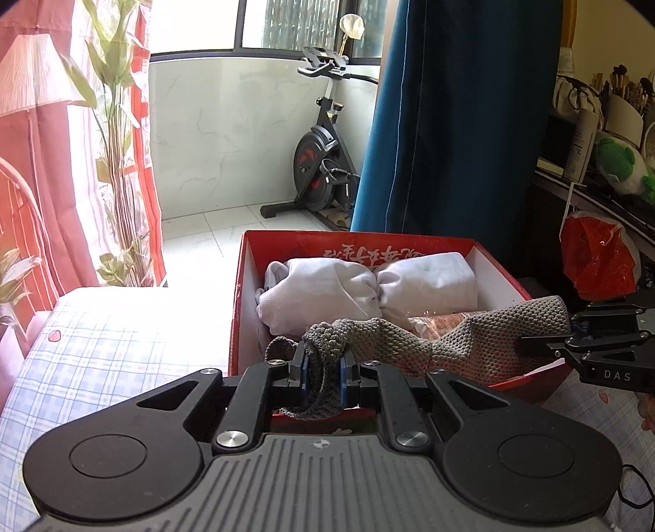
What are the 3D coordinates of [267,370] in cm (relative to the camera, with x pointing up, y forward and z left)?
(-3.1, 9.6, 1.8)

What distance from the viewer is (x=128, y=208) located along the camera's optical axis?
0.64m

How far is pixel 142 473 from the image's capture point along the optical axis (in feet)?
0.14

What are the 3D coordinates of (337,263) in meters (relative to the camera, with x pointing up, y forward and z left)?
(0.014, 0.314, -0.015)

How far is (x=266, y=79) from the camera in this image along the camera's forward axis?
1.58 metres

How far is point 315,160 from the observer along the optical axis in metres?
1.59

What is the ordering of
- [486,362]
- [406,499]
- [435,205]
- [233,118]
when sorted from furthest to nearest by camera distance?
[233,118] > [435,205] > [486,362] > [406,499]

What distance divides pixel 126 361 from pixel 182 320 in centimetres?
10.0

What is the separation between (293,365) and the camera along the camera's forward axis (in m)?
0.11

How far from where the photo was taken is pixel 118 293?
16.24 inches

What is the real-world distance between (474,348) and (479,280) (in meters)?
0.19

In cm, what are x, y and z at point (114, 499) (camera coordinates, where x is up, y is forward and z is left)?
(-4.0, 3.4, 3.8)

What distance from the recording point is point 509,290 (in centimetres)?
31.3

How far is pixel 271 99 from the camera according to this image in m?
1.67

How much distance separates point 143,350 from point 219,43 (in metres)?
1.89

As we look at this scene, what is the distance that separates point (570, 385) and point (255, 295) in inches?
18.52

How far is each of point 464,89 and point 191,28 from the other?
1800 mm

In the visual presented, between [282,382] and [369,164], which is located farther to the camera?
[369,164]

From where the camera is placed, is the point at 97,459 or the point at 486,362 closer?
the point at 97,459

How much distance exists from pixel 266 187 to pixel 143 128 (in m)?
1.35

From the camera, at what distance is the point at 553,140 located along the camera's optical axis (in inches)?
17.69

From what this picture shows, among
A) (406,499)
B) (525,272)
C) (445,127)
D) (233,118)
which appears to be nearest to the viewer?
(406,499)

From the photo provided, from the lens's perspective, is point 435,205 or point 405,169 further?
point 435,205
